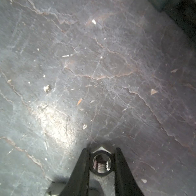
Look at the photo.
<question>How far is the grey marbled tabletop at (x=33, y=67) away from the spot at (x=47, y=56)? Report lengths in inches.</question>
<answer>My estimate is 0.6 in.</answer>
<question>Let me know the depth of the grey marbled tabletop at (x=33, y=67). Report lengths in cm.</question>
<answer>Somewhere near 9.9 cm.</answer>
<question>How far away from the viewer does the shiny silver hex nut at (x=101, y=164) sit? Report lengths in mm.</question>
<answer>Roughly 95 mm.</answer>
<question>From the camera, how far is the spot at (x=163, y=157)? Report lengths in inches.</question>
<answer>3.9 in from the camera.</answer>
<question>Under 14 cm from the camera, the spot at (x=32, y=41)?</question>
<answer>Yep.</answer>
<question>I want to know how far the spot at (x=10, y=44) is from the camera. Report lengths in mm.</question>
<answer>Looks like 99 mm.</answer>
